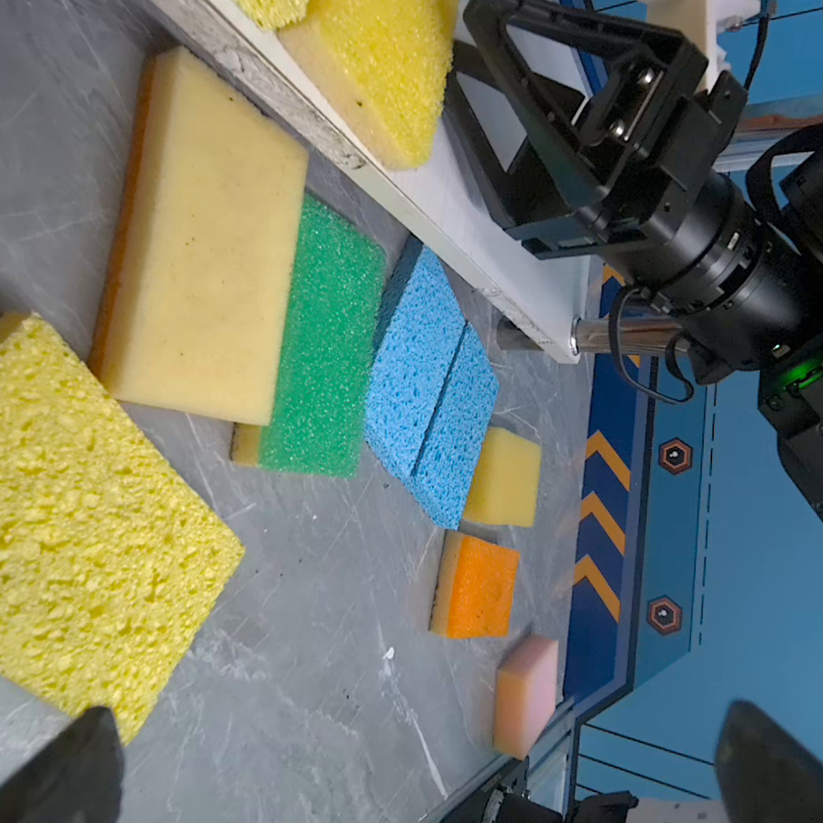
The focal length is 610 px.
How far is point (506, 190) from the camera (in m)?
0.291
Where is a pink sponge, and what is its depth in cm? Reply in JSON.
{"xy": [526, 694], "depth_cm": 56.5}
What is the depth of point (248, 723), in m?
0.286
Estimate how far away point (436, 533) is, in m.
0.447
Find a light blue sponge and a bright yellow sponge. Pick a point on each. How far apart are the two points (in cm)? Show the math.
Light blue sponge: pixel (440, 478), depth ≈ 41.4 cm
Bright yellow sponge: pixel (10, 520), depth ≈ 17.8 cm
Gap across the image ≈ 13.3 cm
Depth gap = 41.4 − 17.8 = 23.6 cm
Distance = √(gap across the image² + depth gap²) = √(13.3² + 23.6²) = 27.1 cm
